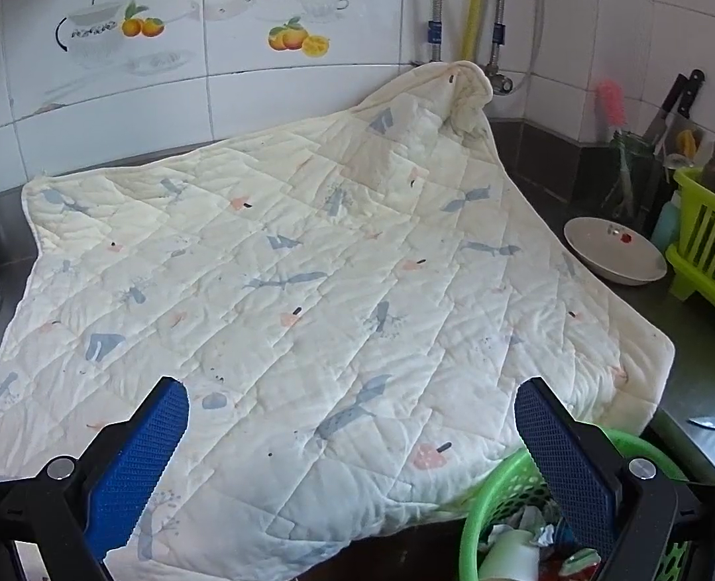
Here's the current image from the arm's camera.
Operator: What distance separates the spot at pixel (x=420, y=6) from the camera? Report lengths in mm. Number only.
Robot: 574
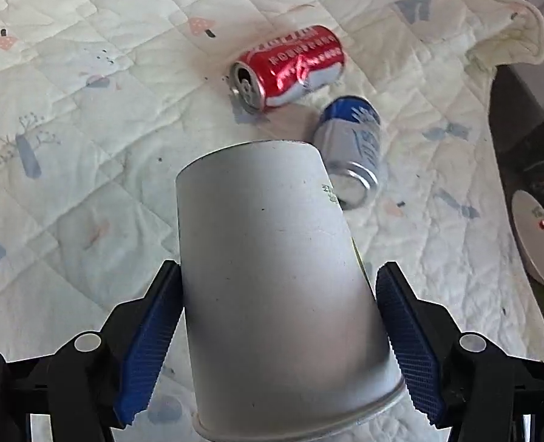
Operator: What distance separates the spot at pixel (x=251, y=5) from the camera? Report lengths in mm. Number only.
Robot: 360
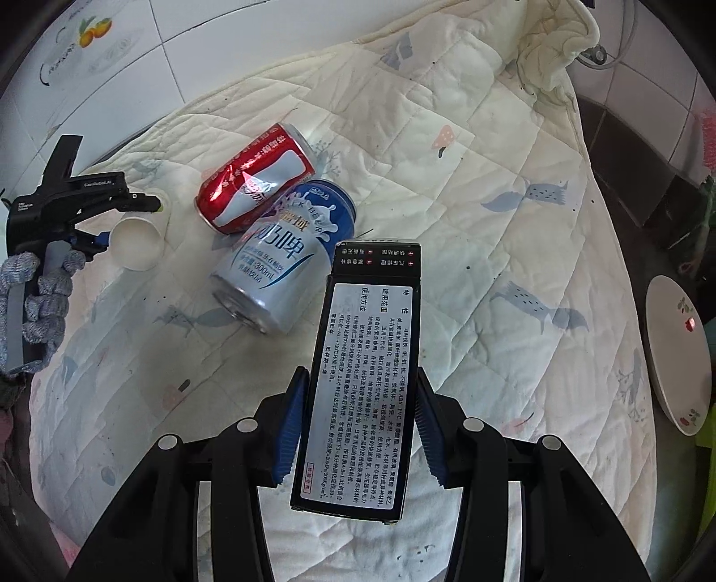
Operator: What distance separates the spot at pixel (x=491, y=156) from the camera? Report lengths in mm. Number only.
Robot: 212
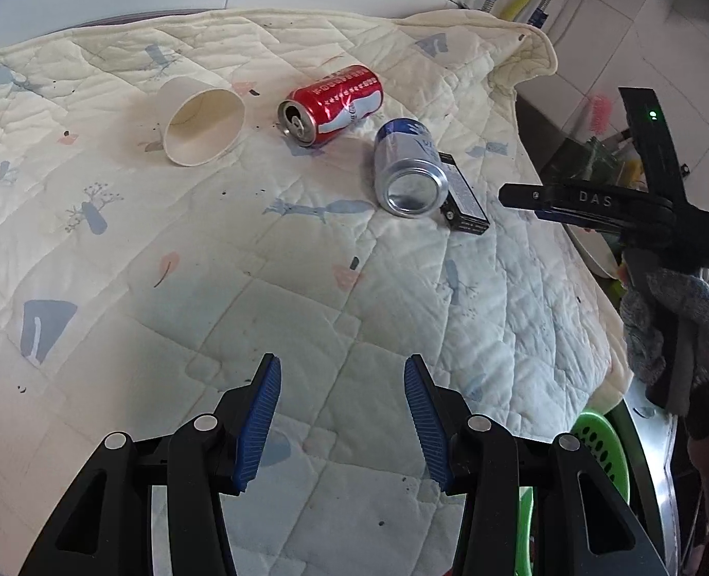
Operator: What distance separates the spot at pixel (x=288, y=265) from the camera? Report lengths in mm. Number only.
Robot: 214
